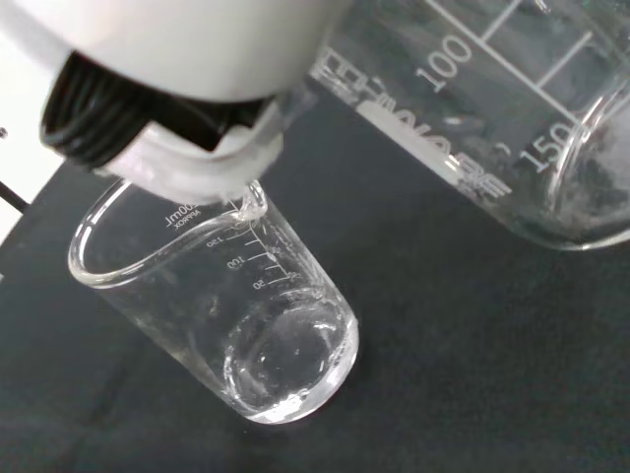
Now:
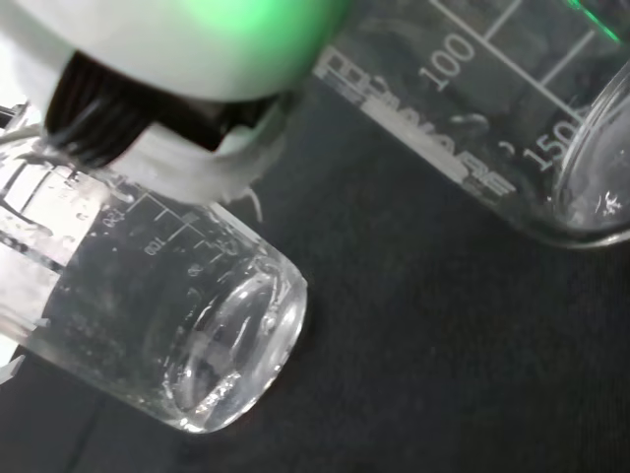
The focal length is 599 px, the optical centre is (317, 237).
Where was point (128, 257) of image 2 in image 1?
[262, 297]
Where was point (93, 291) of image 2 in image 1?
[234, 319]
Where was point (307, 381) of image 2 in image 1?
[363, 406]
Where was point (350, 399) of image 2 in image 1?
[404, 432]
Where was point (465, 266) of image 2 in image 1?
[501, 357]
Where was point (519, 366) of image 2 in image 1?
[540, 446]
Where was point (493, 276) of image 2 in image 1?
[524, 373]
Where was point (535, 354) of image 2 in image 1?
[552, 441]
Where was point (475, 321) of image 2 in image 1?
[509, 404]
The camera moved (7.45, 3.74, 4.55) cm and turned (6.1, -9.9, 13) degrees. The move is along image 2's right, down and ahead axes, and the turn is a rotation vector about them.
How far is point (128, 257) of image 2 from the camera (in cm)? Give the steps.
Same point in image 1: (262, 297)
Lens distortion: small
Corrected for the turn = (262, 297) rotated by (-6.1, 9.9, -13) degrees = (387, 361)
Parallax in x = 387 − 128 = 259 px
Pixels from centre = 387 − 317 = 70 px
Depth = (focal length × move right − pixels from centre × move ahead) ÷ parallax = (599 × 7.45 − 70 × 4.55) ÷ 259 = (4462.55 − 318.5) ÷ 259 = 4144.05 ÷ 259 = 16.0 cm
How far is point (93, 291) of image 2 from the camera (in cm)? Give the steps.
Same point in image 1: (234, 319)
Lens distortion: small
Corrected for the turn = (234, 319) rotated by (-6.1, 9.9, -13) degrees = (365, 389)
Parallax in x = 365 − 93 = 272 px
Pixels from centre = 365 − 317 = 48 px
Depth = (focal length × move right − pixels from centre × move ahead) ÷ parallax = (599 × 7.45 − 48 × 4.55) ÷ 272 = (4462.55 − 218.4) ÷ 272 = 4244.15 ÷ 272 = 15.6 cm
